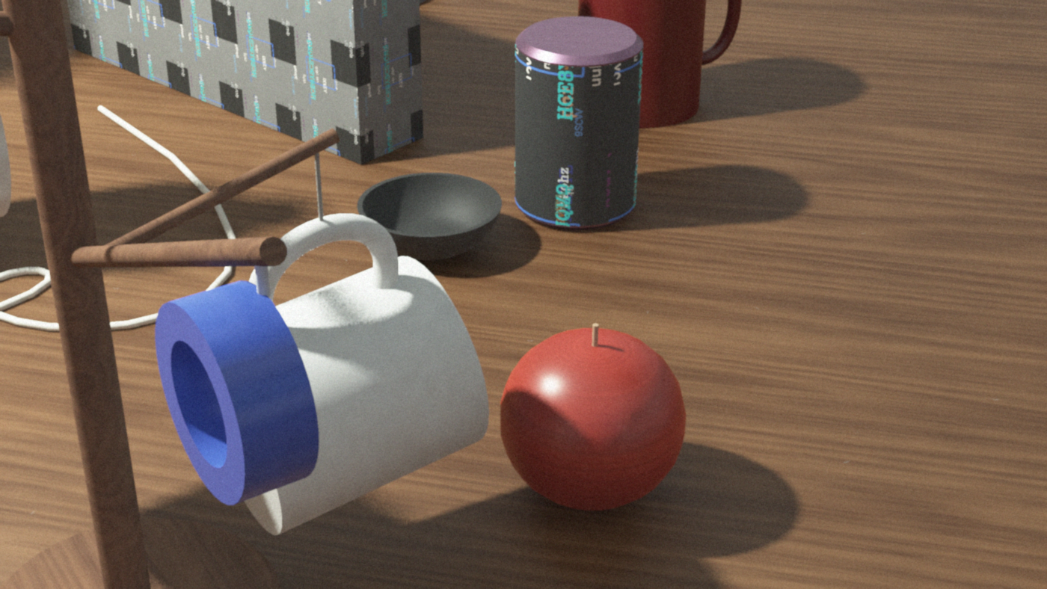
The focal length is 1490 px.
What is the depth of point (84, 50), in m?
1.138
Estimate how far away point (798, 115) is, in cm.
104.5
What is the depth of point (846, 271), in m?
0.849
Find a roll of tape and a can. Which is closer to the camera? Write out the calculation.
Roll of tape: at (244, 389), depth ≈ 33.7 cm
Can: at (577, 122), depth ≈ 85.2 cm
Depths: 33.7 < 85.2
Closer: roll of tape
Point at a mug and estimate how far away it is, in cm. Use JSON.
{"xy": [375, 374], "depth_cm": 55.9}
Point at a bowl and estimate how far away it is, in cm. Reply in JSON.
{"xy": [432, 213], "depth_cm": 89.4}
